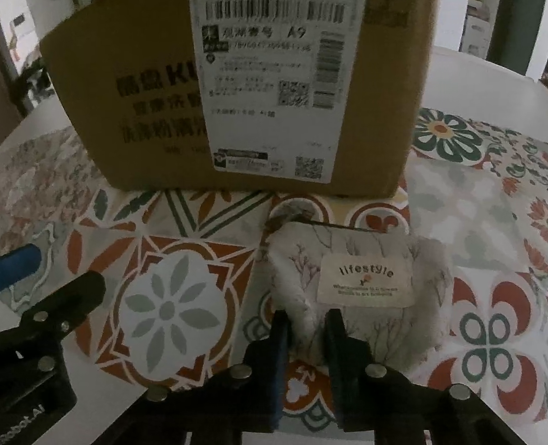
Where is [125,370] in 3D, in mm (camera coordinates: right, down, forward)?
(-88, 81, 127)

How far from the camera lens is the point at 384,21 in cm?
8.4

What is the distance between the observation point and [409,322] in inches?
4.53

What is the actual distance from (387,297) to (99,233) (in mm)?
212

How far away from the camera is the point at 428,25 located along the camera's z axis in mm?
80

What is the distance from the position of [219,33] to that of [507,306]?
0.693 ft

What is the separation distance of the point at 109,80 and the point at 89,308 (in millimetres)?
125

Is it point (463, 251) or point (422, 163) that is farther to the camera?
point (422, 163)

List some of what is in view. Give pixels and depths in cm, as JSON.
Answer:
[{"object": "cardboard box", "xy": [257, 84], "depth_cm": 12.2}]

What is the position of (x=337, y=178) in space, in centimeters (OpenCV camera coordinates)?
(3.7, -2.7, 16.2)

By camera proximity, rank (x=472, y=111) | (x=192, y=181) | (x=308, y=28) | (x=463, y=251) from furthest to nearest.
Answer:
(x=472, y=111), (x=192, y=181), (x=463, y=251), (x=308, y=28)

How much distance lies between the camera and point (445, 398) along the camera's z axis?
0.180ft

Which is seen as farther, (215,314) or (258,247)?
(258,247)

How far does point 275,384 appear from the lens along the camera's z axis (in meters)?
0.071

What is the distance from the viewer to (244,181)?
7.12 inches

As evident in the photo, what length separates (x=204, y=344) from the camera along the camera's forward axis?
0.133 metres

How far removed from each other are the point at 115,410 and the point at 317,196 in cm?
18.5

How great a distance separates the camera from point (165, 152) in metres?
0.171
